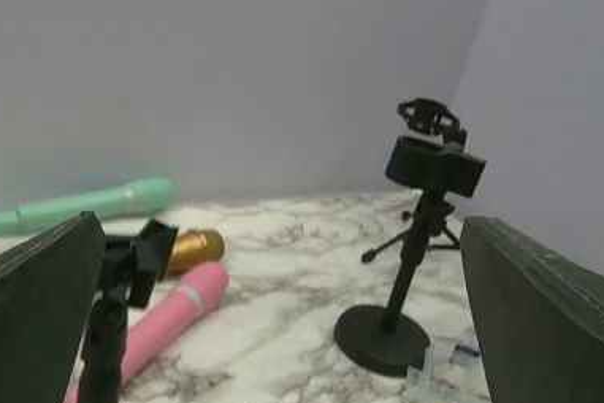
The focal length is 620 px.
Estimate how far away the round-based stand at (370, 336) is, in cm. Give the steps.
Actual size ≈ 10.0 cm
Edges: (336, 323), (423, 357)
Size in pixels = √((423 - 336)² + (357 - 323)²) = 93 px
Depth = focal length × actual size / size in pixels = 620 × 10.0 / 93 = 66.7 cm
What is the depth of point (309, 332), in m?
0.679
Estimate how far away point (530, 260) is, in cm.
11.0
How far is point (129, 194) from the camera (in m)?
0.796
